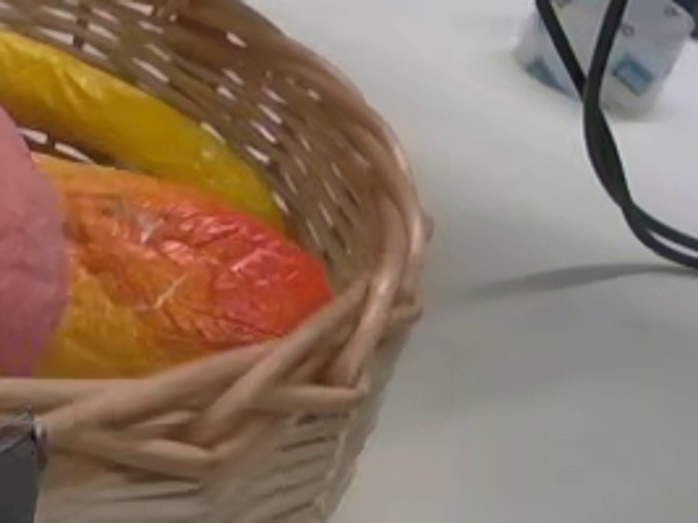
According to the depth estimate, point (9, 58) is 28.4 cm from the camera.
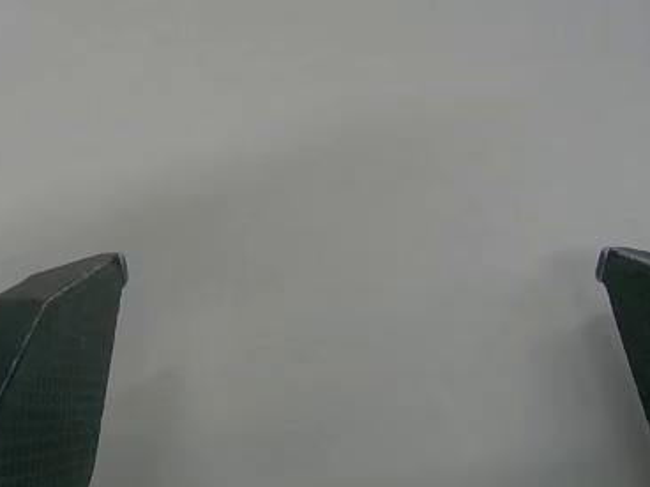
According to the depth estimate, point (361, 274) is 11.9 cm from the camera.
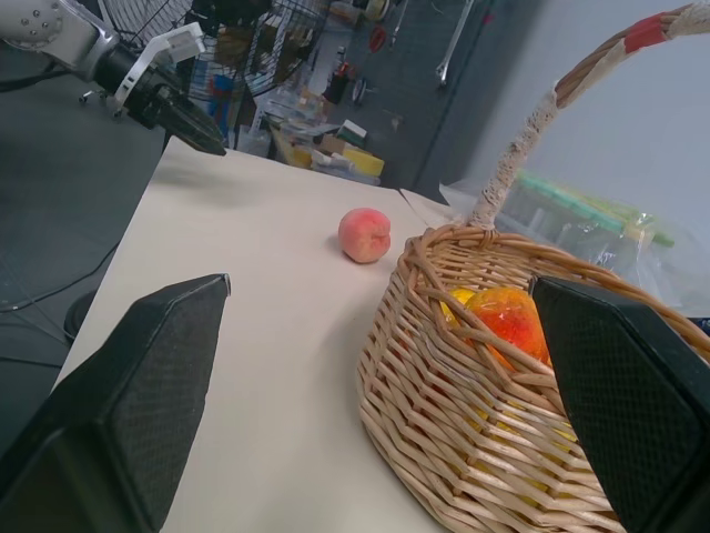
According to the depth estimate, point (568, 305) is 8.6 cm from the camera.
